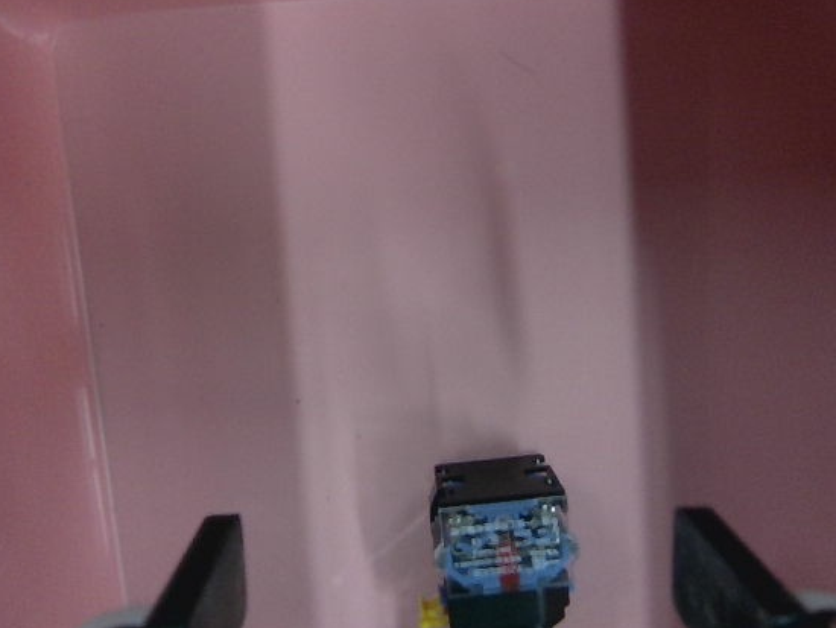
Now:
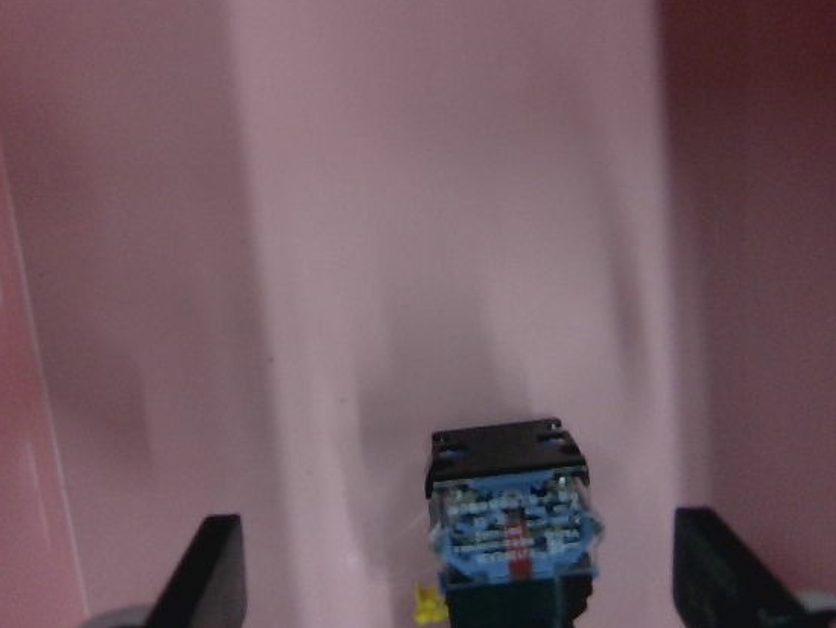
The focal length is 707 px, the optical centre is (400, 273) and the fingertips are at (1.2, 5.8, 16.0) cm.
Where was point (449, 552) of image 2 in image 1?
[450, 566]
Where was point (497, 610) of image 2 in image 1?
[490, 617]
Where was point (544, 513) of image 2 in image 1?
[530, 535]
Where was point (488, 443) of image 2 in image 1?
[483, 475]
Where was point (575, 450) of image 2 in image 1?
[555, 482]
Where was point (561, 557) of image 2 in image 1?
[544, 572]
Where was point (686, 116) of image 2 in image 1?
[650, 193]
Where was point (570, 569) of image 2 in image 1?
[551, 582]
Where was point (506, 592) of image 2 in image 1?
[497, 602]
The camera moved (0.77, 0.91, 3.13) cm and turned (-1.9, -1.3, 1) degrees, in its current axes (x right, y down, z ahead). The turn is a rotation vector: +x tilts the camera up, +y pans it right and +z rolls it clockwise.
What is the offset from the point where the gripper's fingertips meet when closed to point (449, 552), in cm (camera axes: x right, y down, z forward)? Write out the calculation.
In image 1: (450, 566)
Lens distortion: small
With the camera's turn undone = (450, 566) rotated by (1.9, 1.3, -1) degrees = (470, 538)
Parallax in x = 470 − 449 = 21 px
Pixels from centre = 470 − 400 = 70 px
Depth = (focal length × move right − pixels from centre × move ahead) ÷ parallax = (707 × 0.77 − 70 × 3.13) ÷ 21 = (544.39 − 219.1) ÷ 21 = 325.29 ÷ 21 = 15.5 cm
Right of the camera = (x − centre x) × depth ÷ focal length = (449 − 400) × 15.5 ÷ 707 = 1.1 cm
Down from the camera = (y − centre y) × depth ÷ focal length = (552 − 273) × 15.5 ÷ 707 = 6.1 cm
Offset = (right, down, depth) − fingertips = (1.1, 6.1, 15.5) − (1.2, 5.8, 16.0) = (-0.1, 0.3, -0.5) cm
Between the fingers? yes
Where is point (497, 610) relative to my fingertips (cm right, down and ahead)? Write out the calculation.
In image 1: (490, 617)
Lens distortion: small
With the camera's turn undone = (490, 617) rotated by (1.9, 1.3, -1) degrees = (511, 588)
Parallax in y = 588 − 610 = -22 px
Pixels from centre = 588 − 273 = 315 px
Depth = (focal length × move down − pixels from centre × move ahead) ÷ parallax = (707 × 0.91 − 315 × 3.13) ÷ (-22) = (643.37 − 985.95) ÷ (-22) = -342.58 ÷ (-22) = 15.6 cm
Right of the camera = (x − centre x) × depth ÷ focal length = (497 − 400) × 15.6 ÷ 707 = 2.1 cm
Down from the camera = (y − centre y) × depth ÷ focal length = (610 − 273) × 15.6 ÷ 707 = 7.4 cm
Offset = (right, down, depth) − fingertips = (2.1, 7.4, 15.6) − (1.2, 5.8, 16.0) = (0.9, 1.6, -0.4) cm
Between the fingers? maybe
